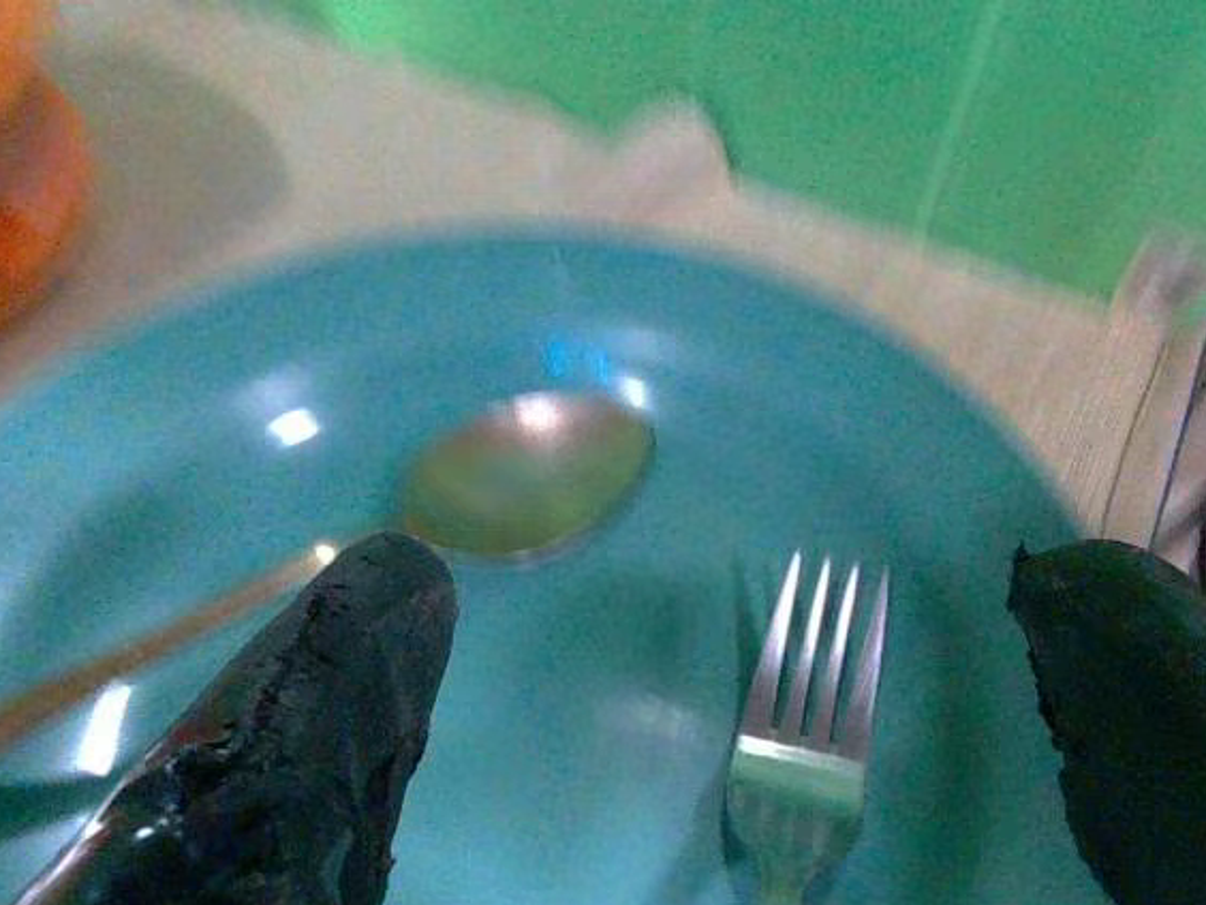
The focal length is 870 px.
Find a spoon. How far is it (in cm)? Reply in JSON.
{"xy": [516, 482], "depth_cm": 17.7}
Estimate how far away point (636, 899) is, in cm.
13.3
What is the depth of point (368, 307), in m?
0.184
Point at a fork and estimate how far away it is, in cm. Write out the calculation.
Pixel: (796, 771)
Endpoints: (727, 782), (862, 805)
Apparent size = sqrt((862 - 727)^2 + (805 - 782)^2) = 137 px
Physical size ≈ 2.1 cm
Depth = focal length * physical size / apparent size = 870 * 2.1 / 137 = 13.3 cm
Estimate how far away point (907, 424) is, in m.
0.176
